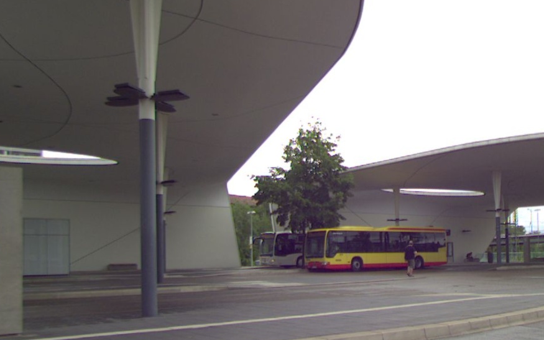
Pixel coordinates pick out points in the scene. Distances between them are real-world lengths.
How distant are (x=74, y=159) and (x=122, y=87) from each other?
3145cm

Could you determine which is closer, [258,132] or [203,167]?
[258,132]

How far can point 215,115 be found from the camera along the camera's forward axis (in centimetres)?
2717

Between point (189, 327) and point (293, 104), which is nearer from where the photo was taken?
point (189, 327)

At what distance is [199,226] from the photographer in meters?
52.1

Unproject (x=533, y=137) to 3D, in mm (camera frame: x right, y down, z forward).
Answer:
(15092, -1879, 34348)

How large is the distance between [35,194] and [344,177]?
21718 mm

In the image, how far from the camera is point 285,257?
50255 mm

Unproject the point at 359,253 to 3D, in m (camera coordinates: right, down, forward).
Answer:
(5.92, 5.40, 41.25)

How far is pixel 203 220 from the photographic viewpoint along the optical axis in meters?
52.3

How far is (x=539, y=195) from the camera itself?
2370 inches

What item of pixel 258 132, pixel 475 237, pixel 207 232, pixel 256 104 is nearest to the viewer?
pixel 256 104

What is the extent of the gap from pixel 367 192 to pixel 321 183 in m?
14.8

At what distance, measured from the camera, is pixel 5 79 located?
72.8 ft

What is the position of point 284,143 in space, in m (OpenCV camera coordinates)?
(0.99, -1.84, 45.50)

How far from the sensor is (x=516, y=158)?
37679 mm

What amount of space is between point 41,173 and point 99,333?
119 feet

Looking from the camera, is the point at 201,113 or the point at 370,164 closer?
the point at 201,113

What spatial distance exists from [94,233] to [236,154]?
1552 centimetres

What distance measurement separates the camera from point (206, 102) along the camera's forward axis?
82.0 ft

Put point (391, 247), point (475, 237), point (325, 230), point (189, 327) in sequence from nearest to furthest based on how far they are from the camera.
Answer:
1. point (189, 327)
2. point (325, 230)
3. point (391, 247)
4. point (475, 237)

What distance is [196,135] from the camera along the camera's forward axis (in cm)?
3117

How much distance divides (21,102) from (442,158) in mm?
25624
